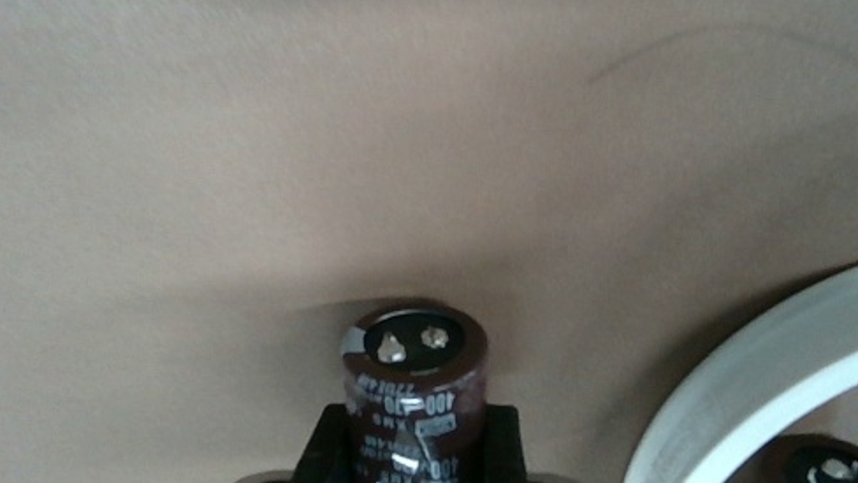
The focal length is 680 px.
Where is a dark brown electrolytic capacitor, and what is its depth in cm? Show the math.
Location: (412, 461)
Edge pixels: (356, 449), (482, 449)
Size in pixels = 482 − 356 = 126 px
Real size ≈ 2.6 cm
Distance from the camera = focal length × real size / size in pixels = 680 × 2.6 / 126 = 14.0 cm
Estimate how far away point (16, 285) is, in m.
0.152
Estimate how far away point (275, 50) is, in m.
0.132
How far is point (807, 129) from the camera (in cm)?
13.9
